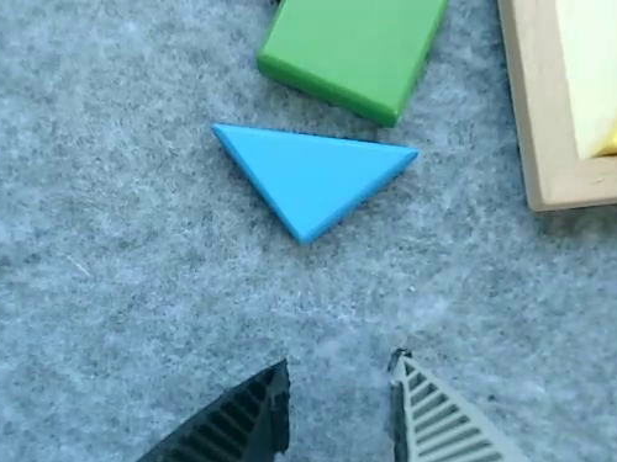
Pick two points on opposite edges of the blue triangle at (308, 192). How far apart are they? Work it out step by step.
True span ≈ 2.4 cm
Opposite edges: (302, 243), (315, 135)
Span in the image = √((315 − 302)² + (243 − 135)²) = 109 px
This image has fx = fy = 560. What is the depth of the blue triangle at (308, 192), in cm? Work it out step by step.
Depth = focal length × true span / span in the image = 560 × 2.4 / 109 = 12.3 cm
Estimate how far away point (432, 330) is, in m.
0.128
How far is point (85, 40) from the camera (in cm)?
13.1
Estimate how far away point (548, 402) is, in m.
0.126
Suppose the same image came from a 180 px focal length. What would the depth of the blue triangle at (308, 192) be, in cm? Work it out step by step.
Depth = focal length × true span / span in the image = 180 × 2.4 / 109 = 4.0 cm
